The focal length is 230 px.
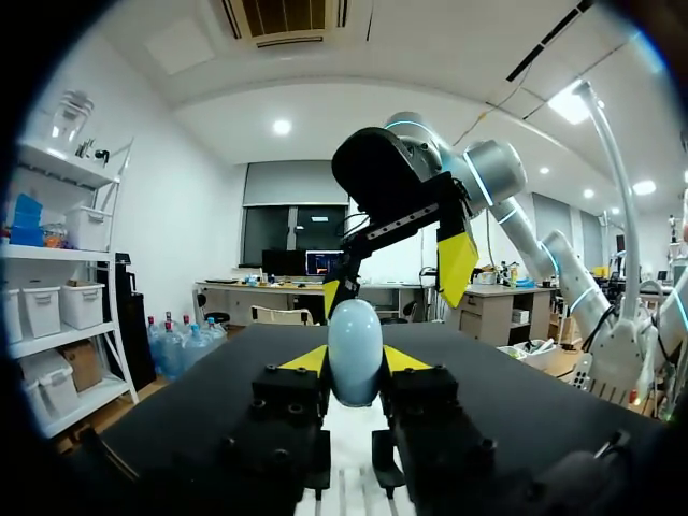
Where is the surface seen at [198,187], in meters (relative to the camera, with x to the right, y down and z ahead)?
(-1.923, -0.922, 2.192)

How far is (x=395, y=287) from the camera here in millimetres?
2533

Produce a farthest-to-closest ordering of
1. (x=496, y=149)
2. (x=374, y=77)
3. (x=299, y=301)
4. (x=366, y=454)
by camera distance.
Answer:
(x=299, y=301) → (x=374, y=77) → (x=496, y=149) → (x=366, y=454)

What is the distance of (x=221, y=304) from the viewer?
2.751m

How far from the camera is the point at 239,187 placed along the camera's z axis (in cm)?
301.0

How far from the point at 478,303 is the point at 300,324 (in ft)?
4.776

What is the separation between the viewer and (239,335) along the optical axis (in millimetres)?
555

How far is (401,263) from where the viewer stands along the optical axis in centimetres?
310.3

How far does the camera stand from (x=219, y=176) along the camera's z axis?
2681 millimetres

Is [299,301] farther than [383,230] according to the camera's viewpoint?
Yes

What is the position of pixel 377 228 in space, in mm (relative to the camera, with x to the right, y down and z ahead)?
(22, -33, 214)

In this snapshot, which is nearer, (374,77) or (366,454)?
(366,454)

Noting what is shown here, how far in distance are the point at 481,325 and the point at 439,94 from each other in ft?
6.908

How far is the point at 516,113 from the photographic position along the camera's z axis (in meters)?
1.570

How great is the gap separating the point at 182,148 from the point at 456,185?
110.50 inches

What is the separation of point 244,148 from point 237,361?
2999 millimetres

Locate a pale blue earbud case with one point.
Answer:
(355, 349)

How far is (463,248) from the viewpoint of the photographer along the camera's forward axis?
118 millimetres
